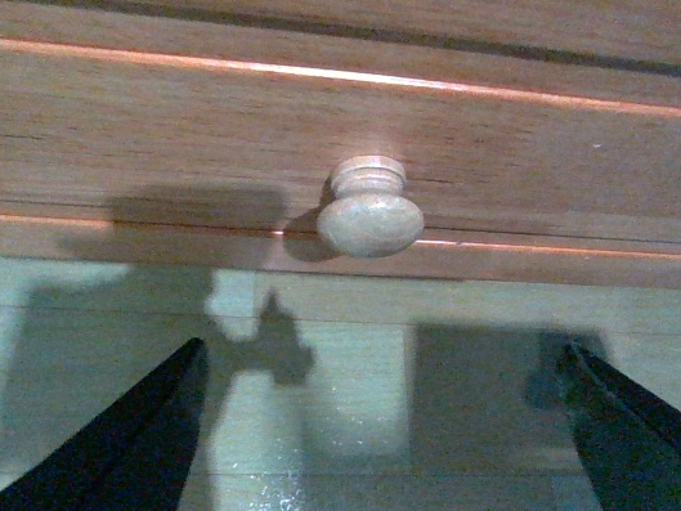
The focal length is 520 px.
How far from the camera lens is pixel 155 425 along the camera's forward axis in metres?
0.077

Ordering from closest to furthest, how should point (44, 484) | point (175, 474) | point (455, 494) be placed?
point (44, 484)
point (175, 474)
point (455, 494)

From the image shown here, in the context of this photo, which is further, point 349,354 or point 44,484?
point 349,354

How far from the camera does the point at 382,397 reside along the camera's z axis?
1.416 feet

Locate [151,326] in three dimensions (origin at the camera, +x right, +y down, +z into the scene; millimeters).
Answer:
(-157, 59, 423)

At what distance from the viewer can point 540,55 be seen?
0.099 metres

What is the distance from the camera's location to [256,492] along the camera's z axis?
1.294 feet

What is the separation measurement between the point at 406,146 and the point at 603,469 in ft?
0.265

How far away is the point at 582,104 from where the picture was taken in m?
0.114

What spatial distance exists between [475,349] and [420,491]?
127 mm

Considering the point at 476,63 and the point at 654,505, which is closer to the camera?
the point at 654,505

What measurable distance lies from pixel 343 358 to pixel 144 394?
1.188 feet

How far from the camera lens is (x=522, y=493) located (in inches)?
16.53

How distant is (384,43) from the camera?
0.314 feet

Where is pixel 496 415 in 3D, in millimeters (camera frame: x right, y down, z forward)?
(133, 136, 439)

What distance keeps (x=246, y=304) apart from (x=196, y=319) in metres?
0.044

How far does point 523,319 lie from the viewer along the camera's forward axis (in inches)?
18.56

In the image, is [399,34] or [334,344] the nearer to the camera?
[399,34]

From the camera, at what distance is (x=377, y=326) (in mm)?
451

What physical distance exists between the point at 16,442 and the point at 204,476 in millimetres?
141

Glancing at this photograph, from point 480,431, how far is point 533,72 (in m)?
0.386

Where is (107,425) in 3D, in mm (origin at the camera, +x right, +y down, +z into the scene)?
(-35, 25, 75)

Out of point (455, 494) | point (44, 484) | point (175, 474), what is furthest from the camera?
point (455, 494)
